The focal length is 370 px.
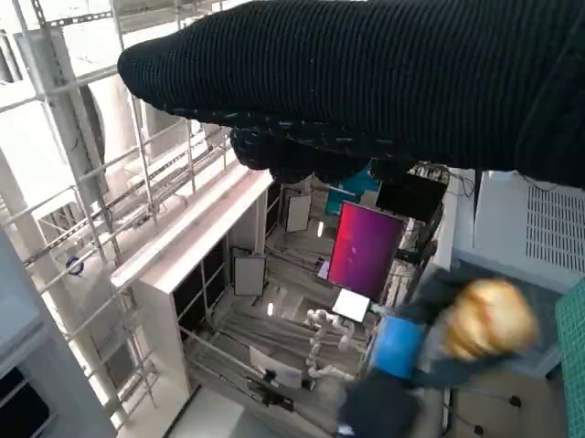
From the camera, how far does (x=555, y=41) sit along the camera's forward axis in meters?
0.061

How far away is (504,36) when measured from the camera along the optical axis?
0.208 ft

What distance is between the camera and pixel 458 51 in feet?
0.217

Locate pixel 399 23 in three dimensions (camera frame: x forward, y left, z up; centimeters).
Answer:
(6.9, -2.0, 3.7)

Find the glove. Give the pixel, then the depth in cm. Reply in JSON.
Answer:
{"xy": [384, 81], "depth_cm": 7.0}

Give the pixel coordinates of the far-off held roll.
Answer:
(489, 319)

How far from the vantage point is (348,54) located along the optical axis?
0.231 feet

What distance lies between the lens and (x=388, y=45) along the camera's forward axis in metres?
0.069

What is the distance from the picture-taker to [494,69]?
0.065 meters

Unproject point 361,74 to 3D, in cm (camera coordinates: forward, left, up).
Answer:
(7.0, -1.3, 2.7)

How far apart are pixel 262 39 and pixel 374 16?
0.022m

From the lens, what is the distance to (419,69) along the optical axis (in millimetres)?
68

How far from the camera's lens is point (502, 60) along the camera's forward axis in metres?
0.064
